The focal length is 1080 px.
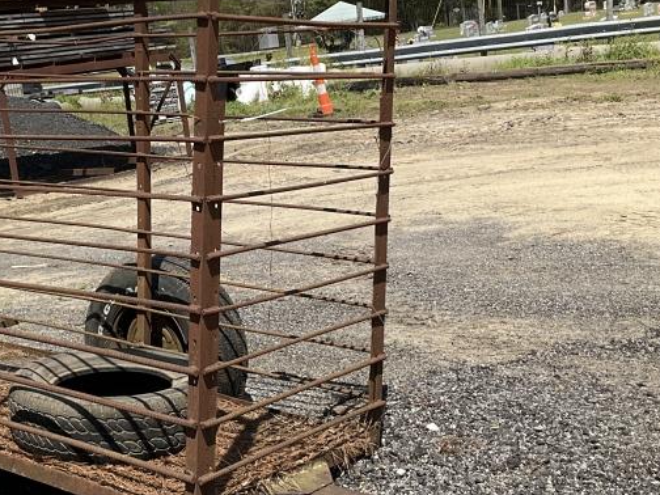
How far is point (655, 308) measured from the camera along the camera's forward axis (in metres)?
8.01

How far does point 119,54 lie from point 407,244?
413cm

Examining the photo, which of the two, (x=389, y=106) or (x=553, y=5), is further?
(x=553, y=5)

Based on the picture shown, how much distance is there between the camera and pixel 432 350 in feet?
23.5

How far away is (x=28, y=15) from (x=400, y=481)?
2.86 metres

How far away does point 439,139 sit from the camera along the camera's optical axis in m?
19.0

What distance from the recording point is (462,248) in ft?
35.9

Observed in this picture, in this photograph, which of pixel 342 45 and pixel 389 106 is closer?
pixel 389 106

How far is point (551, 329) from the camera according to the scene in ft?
24.9

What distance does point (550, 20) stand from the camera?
173ft

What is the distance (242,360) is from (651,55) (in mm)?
21417

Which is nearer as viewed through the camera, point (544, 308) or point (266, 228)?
point (544, 308)

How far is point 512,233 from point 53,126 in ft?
55.8

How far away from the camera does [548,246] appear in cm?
1067

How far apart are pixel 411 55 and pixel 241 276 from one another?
19.4 metres

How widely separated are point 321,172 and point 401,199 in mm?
2628

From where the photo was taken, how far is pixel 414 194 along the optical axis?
14609 millimetres

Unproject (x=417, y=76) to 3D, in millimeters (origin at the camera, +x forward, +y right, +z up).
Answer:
(24901, 1934, 3861)

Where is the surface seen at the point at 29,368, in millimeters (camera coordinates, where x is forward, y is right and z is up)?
(5078, -1439, -583)

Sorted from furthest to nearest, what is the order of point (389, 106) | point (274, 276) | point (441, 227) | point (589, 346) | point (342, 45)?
point (342, 45) > point (441, 227) > point (274, 276) > point (589, 346) > point (389, 106)

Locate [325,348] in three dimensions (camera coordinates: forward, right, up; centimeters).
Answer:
(729, -4, -68)

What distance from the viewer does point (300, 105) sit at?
24346mm

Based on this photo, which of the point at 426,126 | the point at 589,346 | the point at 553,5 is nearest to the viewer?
the point at 589,346
